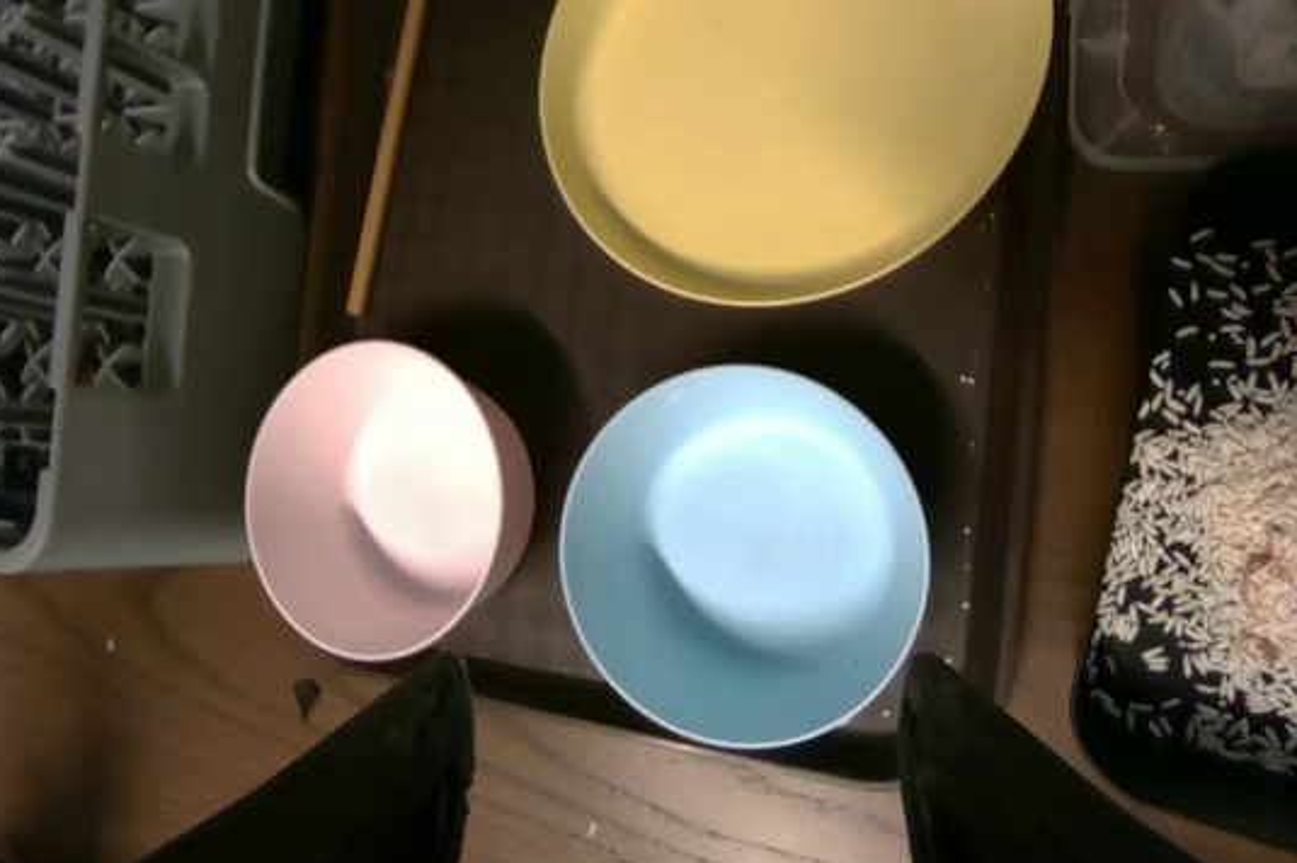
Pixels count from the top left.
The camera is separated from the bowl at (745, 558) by 11.5in.
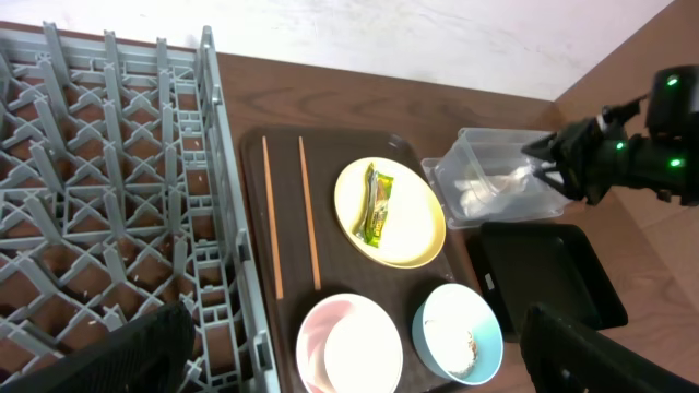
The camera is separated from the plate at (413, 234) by 21.4in.
